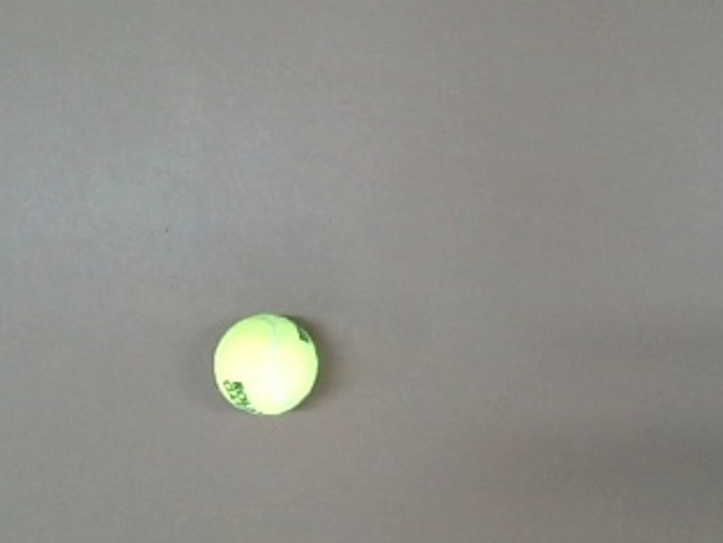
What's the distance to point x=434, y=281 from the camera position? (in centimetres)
63.0 centimetres

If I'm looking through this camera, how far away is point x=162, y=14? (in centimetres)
64.1 centimetres

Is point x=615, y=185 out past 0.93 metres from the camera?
No

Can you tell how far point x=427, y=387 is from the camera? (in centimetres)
63.2 centimetres

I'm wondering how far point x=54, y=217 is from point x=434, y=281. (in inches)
10.8 inches

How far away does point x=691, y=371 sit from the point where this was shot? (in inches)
24.2 inches

